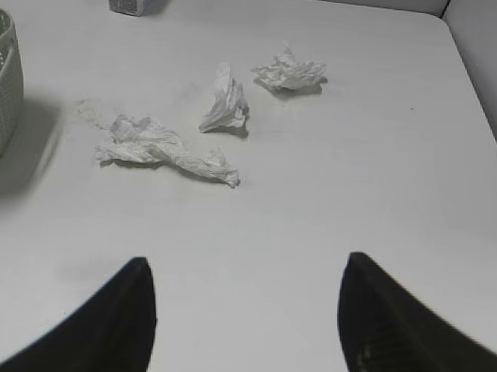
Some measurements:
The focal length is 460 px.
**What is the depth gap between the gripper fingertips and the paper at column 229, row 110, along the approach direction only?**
13.7 in

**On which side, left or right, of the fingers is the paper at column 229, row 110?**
left

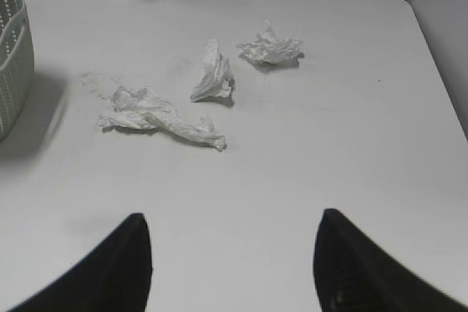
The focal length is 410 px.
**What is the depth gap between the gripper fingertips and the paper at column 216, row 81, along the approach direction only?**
13.6 in

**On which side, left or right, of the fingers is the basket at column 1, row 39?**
left

